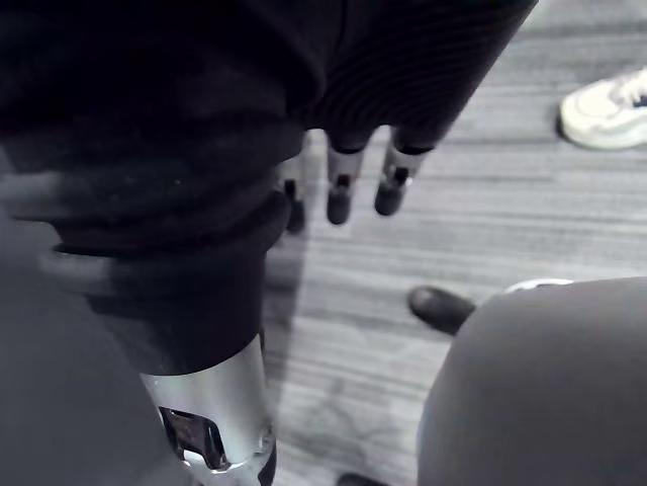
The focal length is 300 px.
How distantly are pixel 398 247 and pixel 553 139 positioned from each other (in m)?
0.310

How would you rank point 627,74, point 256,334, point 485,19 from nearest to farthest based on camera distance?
point 485,19 < point 256,334 < point 627,74

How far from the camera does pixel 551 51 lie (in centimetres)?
52.5

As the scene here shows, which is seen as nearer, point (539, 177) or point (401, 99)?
point (401, 99)

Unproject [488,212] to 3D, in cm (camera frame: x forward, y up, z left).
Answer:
(52.6, 7.1, -30.2)

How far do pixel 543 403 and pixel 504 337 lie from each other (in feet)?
0.095

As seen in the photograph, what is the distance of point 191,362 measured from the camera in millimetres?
68

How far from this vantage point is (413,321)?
542mm

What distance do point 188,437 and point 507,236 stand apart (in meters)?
0.569

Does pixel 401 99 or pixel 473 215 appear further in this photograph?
pixel 473 215

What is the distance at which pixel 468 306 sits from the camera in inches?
20.31

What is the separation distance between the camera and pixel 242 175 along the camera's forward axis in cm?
5.3

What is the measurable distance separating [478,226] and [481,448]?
0.487 metres

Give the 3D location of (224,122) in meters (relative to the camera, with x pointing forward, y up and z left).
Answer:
(0.045, 0.020, 0.013)

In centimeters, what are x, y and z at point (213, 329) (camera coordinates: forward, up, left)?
(6.6, -1.7, 2.2)

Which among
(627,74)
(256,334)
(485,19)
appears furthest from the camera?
(627,74)

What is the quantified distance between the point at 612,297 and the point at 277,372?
575 millimetres

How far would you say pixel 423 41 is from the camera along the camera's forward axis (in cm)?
6.3

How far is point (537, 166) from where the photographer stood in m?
0.510

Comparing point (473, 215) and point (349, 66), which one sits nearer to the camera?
point (349, 66)

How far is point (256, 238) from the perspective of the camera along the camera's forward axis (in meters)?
0.063

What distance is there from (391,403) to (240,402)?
52.8 centimetres

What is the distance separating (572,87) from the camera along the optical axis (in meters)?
0.508
